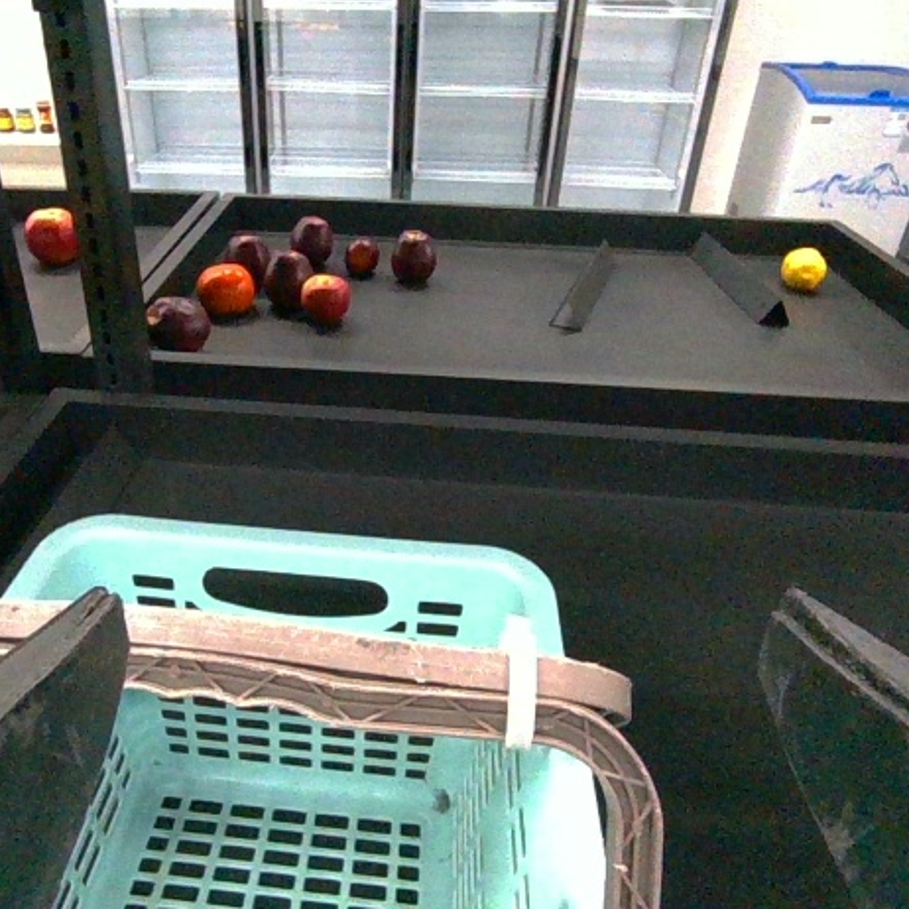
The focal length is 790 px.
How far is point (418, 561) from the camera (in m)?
0.433
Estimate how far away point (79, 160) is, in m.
0.711
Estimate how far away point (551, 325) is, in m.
1.197
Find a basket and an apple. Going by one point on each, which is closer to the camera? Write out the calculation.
Basket: pixel (258, 809), depth ≈ 50.7 cm
Apple: pixel (327, 294), depth ≈ 114.8 cm
Depths: 50.7 < 114.8
Closer to the camera: basket
